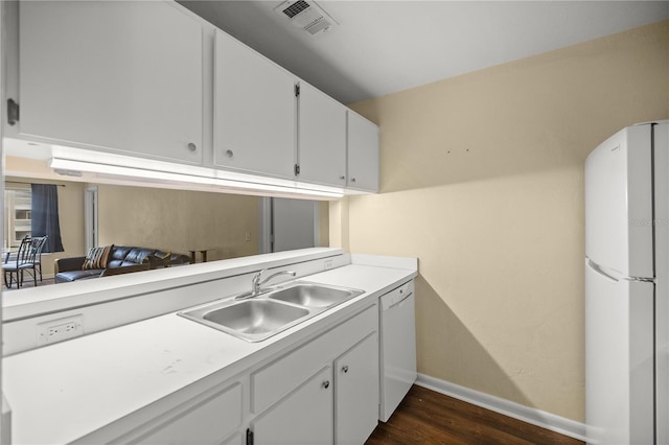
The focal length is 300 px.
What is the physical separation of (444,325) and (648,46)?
207 cm

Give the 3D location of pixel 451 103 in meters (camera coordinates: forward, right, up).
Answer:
(2.26, 0.87, 0.89)

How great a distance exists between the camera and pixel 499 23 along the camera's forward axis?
1.67 metres

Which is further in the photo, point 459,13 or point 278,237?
point 278,237

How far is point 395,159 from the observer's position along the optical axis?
2516mm

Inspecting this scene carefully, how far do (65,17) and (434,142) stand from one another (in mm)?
2131

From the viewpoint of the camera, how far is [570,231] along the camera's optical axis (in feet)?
6.09

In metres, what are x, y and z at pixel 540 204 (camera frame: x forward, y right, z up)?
(1.95, 1.33, 0.12)

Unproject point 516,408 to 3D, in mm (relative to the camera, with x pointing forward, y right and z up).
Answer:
(2006, 1214, -1242)

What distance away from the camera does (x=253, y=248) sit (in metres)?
2.89

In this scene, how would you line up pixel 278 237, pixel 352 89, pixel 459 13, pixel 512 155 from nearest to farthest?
pixel 459 13 < pixel 512 155 < pixel 352 89 < pixel 278 237

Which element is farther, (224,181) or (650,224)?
(224,181)

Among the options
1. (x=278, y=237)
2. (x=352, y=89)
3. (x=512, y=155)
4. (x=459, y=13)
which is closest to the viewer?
(x=459, y=13)

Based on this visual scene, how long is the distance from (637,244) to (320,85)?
6.95ft

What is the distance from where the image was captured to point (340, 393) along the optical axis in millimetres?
1461

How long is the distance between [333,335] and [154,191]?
148cm

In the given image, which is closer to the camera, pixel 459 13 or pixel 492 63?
pixel 459 13

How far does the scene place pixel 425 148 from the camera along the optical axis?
2371 millimetres

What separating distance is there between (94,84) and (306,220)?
2.22 m

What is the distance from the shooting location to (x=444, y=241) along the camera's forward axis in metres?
2.28

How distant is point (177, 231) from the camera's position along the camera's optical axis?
7.59 ft

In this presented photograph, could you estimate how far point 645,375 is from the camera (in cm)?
109

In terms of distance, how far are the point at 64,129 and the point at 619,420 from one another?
2.24 meters
